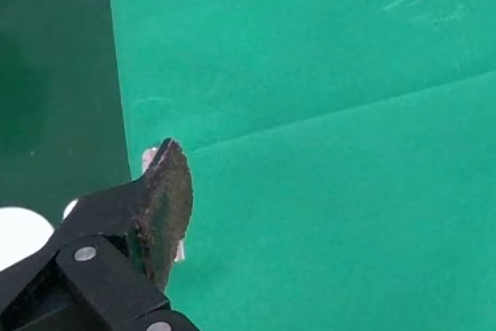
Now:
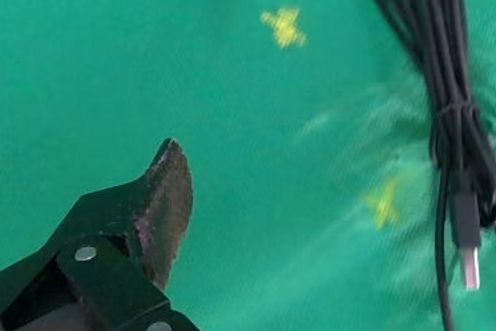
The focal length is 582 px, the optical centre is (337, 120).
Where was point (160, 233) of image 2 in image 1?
on the gripper
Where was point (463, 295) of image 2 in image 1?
out of view
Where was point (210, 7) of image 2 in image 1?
out of view
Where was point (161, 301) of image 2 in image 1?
on the gripper
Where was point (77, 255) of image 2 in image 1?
on the gripper
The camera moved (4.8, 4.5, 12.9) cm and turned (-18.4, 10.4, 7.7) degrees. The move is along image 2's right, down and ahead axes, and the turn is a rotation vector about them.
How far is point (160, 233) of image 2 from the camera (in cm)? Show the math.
Match in image 1: it moves with the camera, so can't triangulate
Depth ≈ 12.1 cm
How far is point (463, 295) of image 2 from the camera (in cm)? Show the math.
Match in image 1: out of view, so can't triangulate
Depth ≈ 18.7 cm
